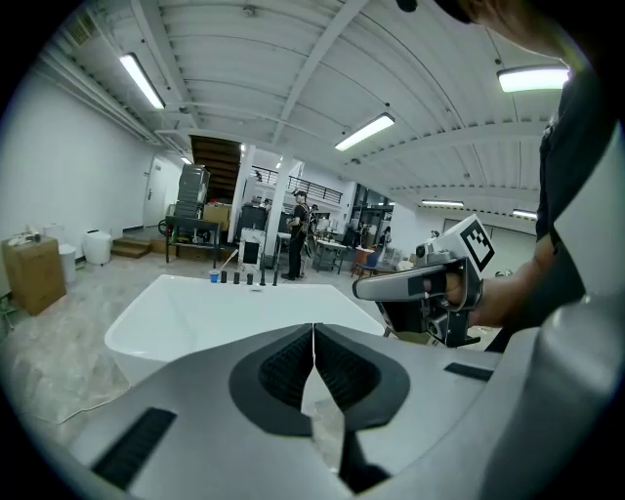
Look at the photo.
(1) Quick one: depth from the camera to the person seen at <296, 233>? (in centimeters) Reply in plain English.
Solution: Looking through the camera, the person seen at <296, 233> is about 272.6 cm away.
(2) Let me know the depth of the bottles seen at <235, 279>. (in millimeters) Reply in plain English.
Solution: Measured from the camera, the bottles seen at <235, 279> is 1046 mm away.
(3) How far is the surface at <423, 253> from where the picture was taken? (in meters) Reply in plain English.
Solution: Measured from the camera, the surface at <423, 253> is 0.173 m away.
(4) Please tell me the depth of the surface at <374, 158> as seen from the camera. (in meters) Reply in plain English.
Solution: Along the camera's viewing axis, the surface at <374, 158> is 2.601 m out.
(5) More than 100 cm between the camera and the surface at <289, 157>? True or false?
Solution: true
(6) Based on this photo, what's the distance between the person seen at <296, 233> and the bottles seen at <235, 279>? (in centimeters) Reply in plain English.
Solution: The bottles seen at <235, 279> lies at a distance from the person seen at <296, 233> of about 179.3 cm.
